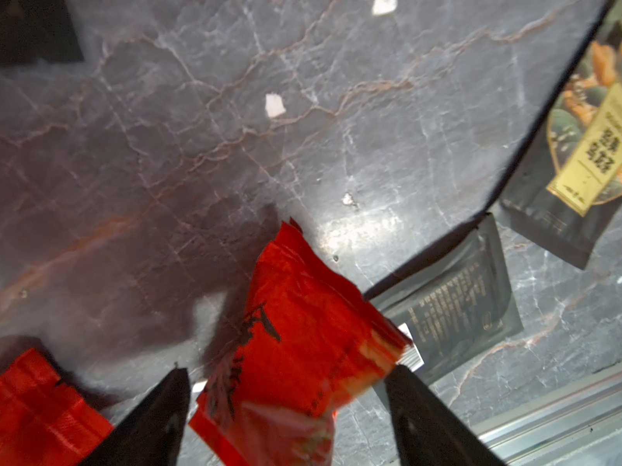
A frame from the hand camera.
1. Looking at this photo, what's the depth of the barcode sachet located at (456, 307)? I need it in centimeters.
approximately 14.0cm
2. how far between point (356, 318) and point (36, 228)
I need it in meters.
approximately 0.107m
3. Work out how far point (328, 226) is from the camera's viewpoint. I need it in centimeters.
approximately 10.9cm
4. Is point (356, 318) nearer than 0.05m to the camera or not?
nope
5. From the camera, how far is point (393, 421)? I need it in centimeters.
approximately 9.6cm
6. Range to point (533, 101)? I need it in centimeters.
approximately 11.9cm
